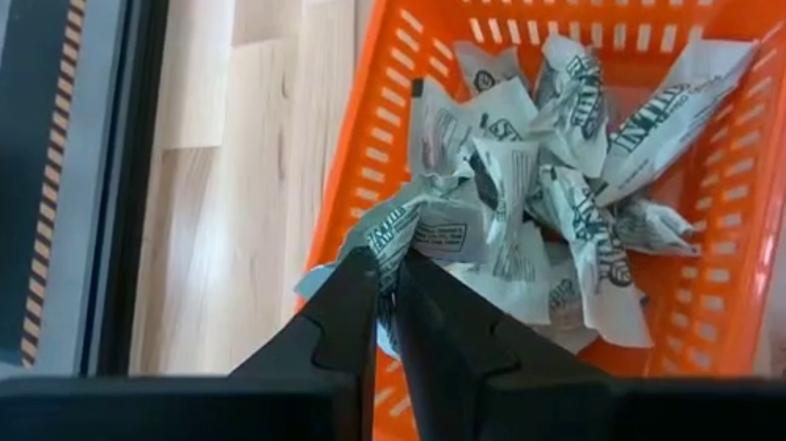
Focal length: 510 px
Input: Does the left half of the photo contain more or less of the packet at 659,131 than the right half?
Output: less
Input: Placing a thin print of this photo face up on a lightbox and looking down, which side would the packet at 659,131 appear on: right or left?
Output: right
